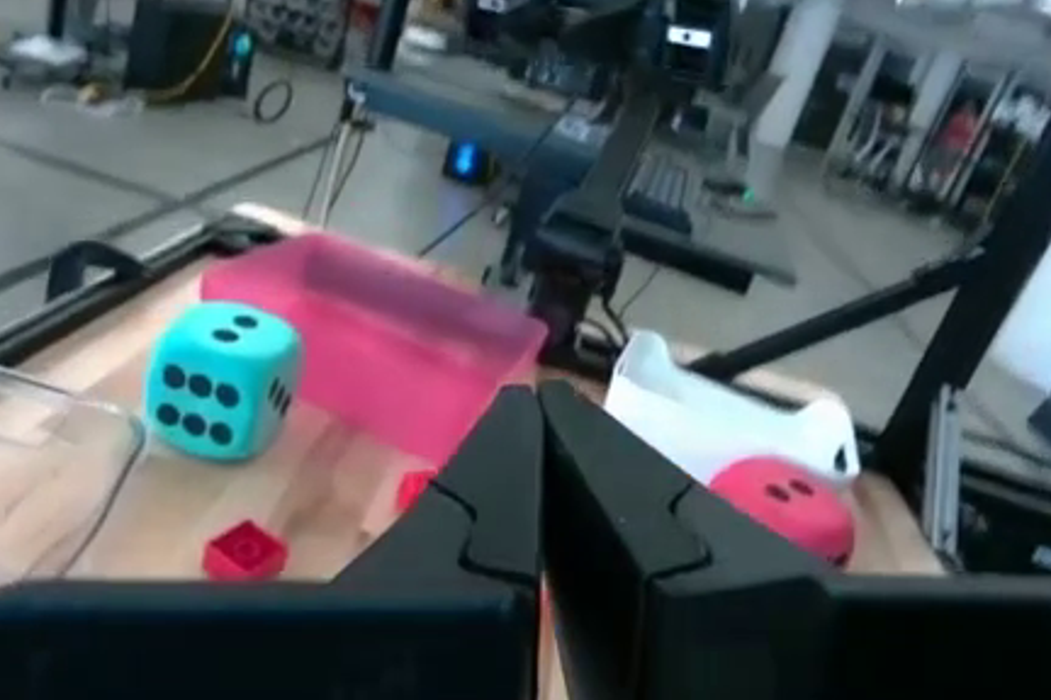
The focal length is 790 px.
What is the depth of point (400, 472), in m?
0.563
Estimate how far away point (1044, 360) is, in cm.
329.6
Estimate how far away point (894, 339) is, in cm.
331.5
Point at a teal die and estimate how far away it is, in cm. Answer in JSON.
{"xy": [222, 380], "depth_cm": 49.8}
